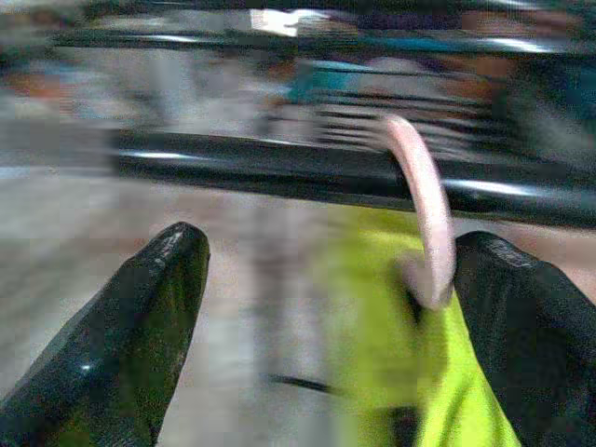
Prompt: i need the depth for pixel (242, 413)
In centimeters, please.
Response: Estimated at 85.1 cm.

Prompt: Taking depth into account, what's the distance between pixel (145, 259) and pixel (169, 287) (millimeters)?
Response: That's roughly 9 mm.

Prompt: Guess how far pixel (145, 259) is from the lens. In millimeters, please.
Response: About 75 mm from the camera.

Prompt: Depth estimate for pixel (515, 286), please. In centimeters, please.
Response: Its depth is about 7.1 cm.

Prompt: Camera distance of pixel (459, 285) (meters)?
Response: That's 0.089 m.

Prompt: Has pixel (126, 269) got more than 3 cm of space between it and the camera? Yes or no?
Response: Yes

